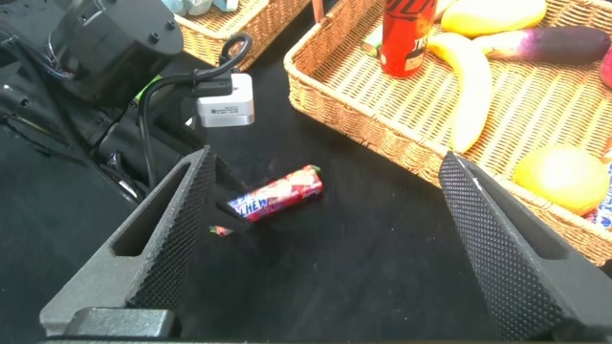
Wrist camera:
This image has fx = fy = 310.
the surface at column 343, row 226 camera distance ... 34.8cm
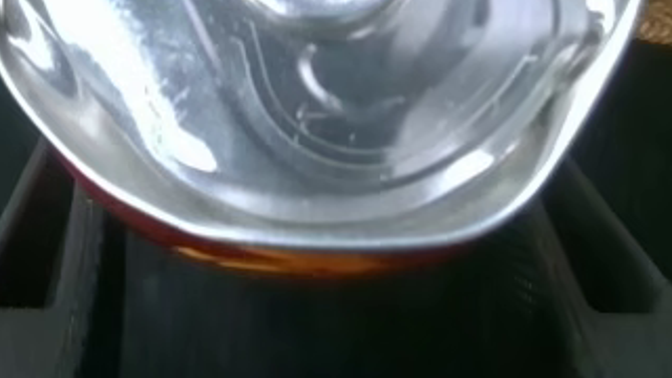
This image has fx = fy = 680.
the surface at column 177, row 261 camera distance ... 19.8cm
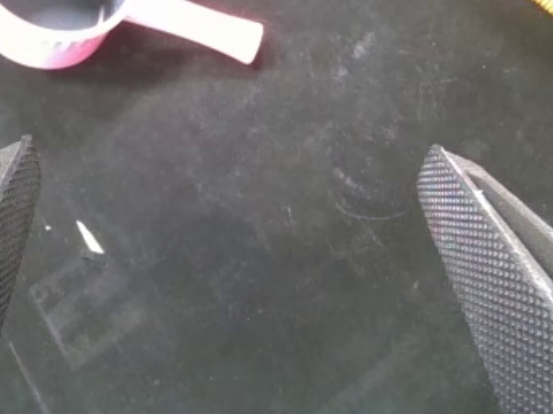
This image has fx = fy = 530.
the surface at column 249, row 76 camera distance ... 29.2cm
